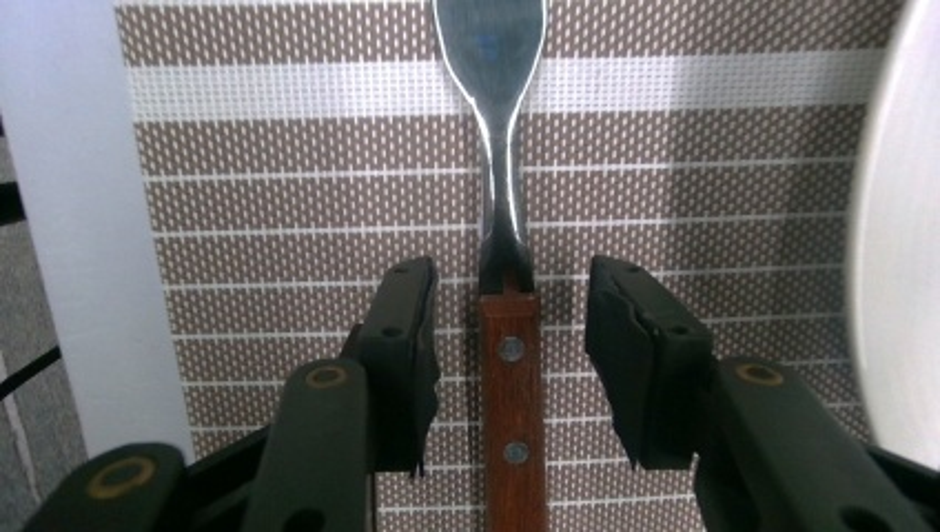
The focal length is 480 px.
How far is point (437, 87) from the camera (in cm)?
10.3
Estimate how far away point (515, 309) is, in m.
0.107
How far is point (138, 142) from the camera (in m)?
0.104
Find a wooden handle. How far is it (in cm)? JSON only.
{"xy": [511, 375], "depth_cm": 10.9}
